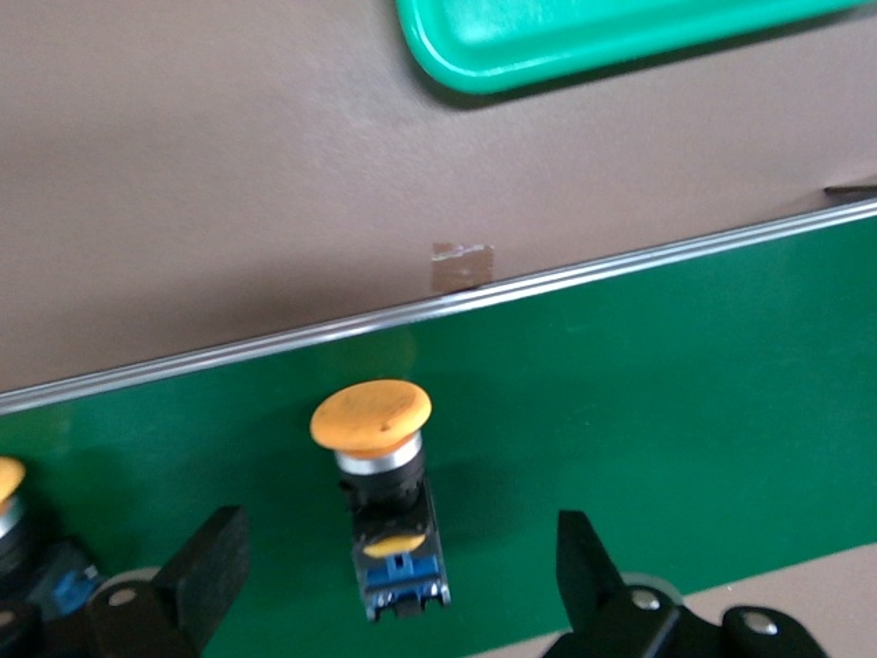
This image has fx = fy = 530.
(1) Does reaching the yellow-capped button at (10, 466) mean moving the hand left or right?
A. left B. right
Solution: A. left
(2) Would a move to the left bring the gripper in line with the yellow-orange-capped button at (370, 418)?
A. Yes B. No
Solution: A. Yes
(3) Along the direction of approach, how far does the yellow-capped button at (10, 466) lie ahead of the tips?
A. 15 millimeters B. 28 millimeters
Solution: A. 15 millimeters
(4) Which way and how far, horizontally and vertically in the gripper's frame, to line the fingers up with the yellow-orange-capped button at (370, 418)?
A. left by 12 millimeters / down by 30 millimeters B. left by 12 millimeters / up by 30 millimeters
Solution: B. left by 12 millimeters / up by 30 millimeters
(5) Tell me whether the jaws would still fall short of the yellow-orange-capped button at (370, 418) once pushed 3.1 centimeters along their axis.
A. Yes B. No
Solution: B. No
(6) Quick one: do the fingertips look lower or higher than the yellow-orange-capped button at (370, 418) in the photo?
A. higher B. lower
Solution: B. lower
